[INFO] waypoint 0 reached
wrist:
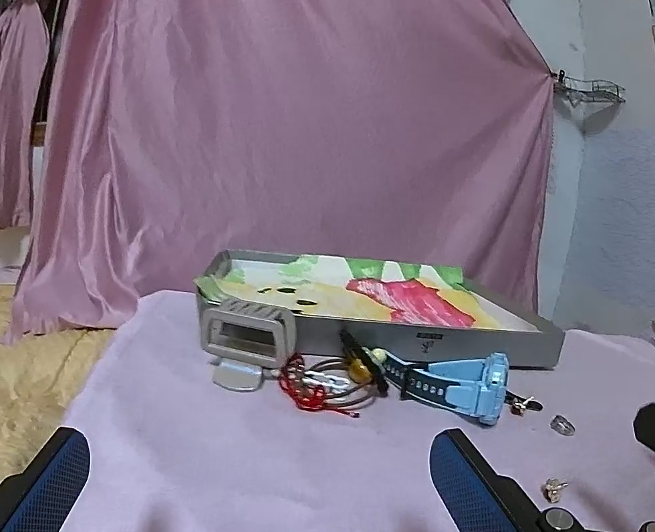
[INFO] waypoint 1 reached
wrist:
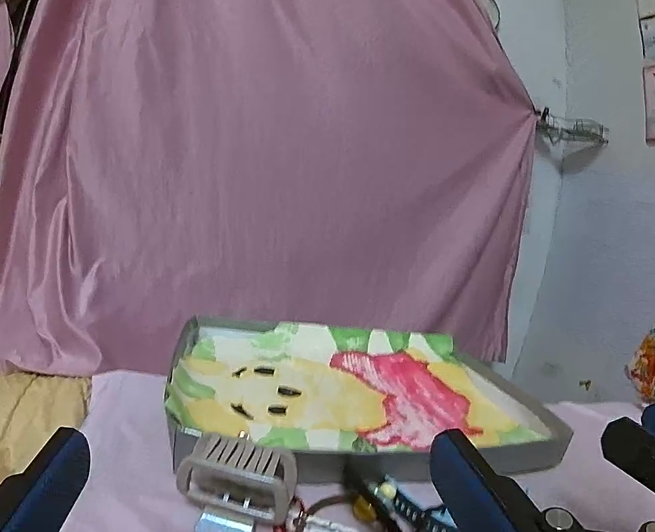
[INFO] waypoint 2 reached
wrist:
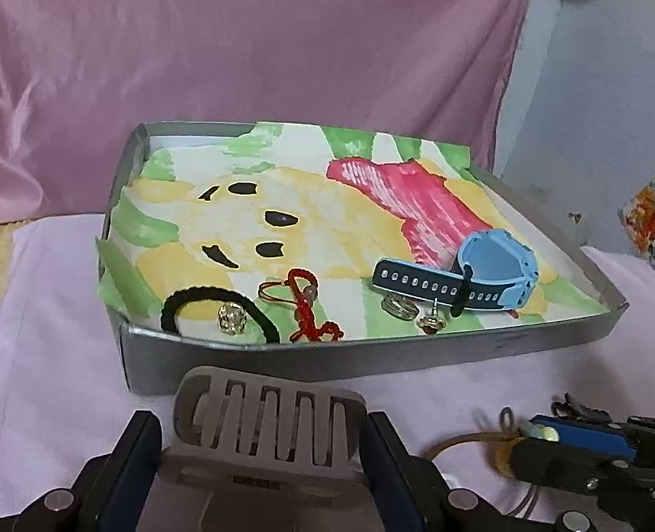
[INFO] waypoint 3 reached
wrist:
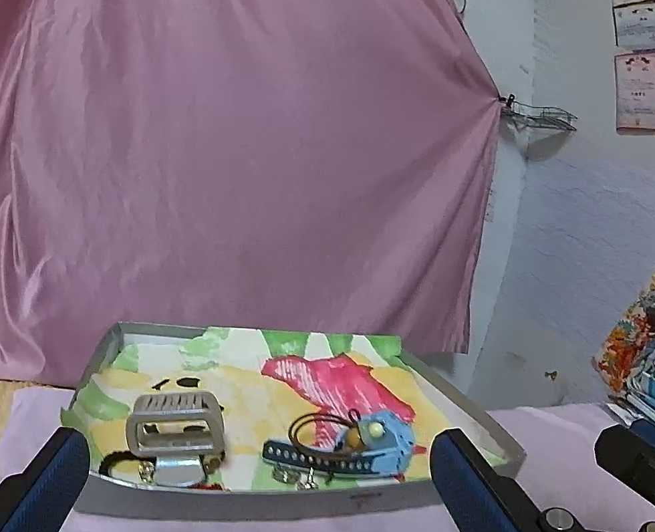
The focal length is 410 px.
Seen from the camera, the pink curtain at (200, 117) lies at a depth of 939 mm.
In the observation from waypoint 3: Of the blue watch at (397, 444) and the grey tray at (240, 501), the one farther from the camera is the blue watch.
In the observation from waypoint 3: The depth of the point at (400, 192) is 1164 mm.
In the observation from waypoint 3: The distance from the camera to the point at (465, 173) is 1214 mm.
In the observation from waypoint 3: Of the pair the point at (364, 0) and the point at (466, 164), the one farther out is the point at (466, 164).
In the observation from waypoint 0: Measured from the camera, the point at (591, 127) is 1298 mm away.
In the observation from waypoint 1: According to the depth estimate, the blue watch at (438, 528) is 204 mm from the camera.
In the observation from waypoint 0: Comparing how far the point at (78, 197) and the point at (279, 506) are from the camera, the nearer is the point at (279, 506).
